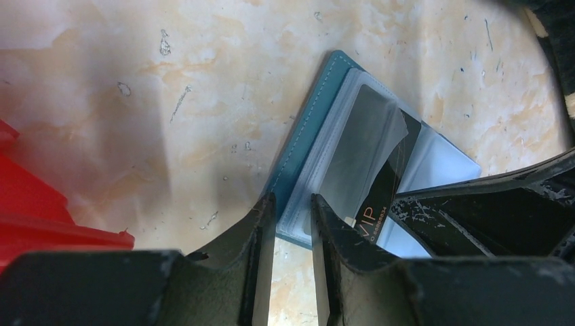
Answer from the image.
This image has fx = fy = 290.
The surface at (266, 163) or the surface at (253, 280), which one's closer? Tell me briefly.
The nearer one is the surface at (253, 280).
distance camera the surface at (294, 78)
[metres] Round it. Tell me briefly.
Approximately 0.15 m.
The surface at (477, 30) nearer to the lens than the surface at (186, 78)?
No.
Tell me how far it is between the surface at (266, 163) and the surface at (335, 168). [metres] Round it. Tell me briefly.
Straight line: 0.04 m.
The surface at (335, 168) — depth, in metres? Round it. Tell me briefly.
Roughly 0.16 m.
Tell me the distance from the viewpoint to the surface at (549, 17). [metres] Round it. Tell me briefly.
Looks like 0.21 m.
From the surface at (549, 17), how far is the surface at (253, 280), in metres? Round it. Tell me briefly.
Estimated: 0.28 m.
